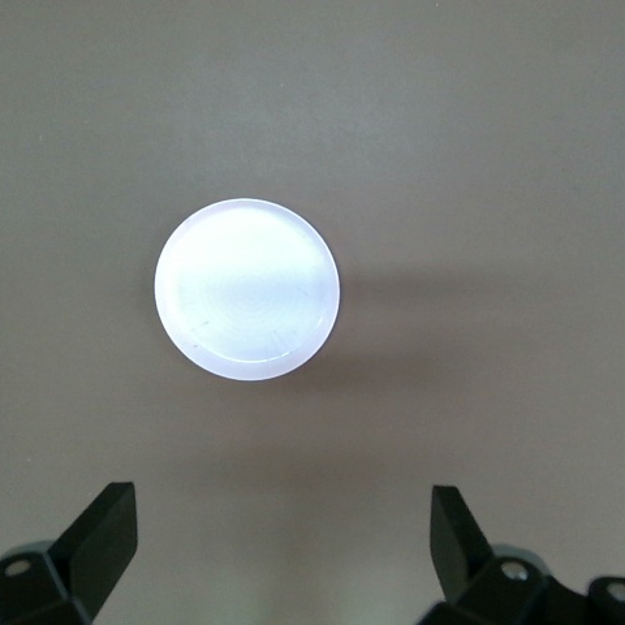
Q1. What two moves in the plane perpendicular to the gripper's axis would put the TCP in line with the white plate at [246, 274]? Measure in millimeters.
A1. Left 62 mm, up 60 mm.

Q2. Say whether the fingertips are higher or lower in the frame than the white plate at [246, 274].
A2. Lower.

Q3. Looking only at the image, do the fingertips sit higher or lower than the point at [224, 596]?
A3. Higher.

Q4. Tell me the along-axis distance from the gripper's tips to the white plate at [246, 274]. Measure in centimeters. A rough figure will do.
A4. About 36 cm.

